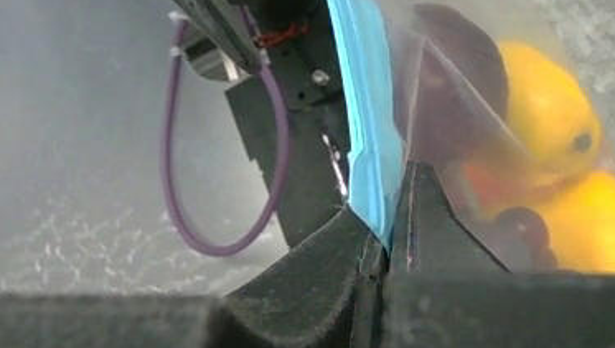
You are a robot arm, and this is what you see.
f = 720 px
which one closer to camera, the spot at pixel [261, 116] or the spot at pixel [363, 286]?
The nearer one is the spot at pixel [363, 286].

which one closer to camera, the spot at pixel [203, 88] or the spot at pixel [602, 305]?
The nearer one is the spot at pixel [602, 305].

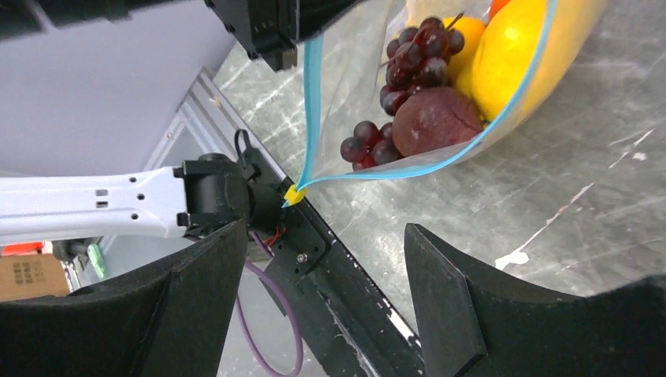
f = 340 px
which one closer to camera, the spot at pixel [209, 276] or the spot at pixel [247, 139]?
The nearer one is the spot at pixel [209, 276].

which one closer to camera, the spot at pixel [126, 317] or the spot at pixel [172, 34]?
The nearer one is the spot at pixel [126, 317].

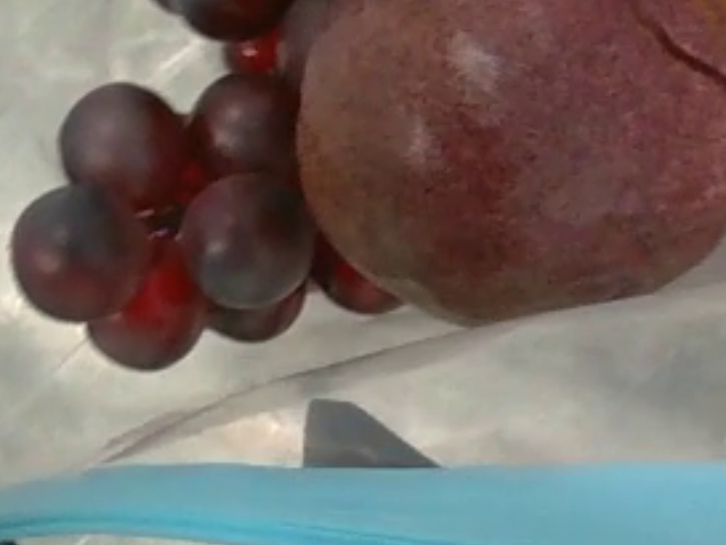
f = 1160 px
which one closer to camera, the spot at pixel [131, 285] or the spot at pixel [333, 346]?
The nearer one is the spot at pixel [131, 285].

which one closer to camera, the spot at pixel [211, 267] or the spot at pixel [456, 517]?
The nearer one is the spot at pixel [456, 517].

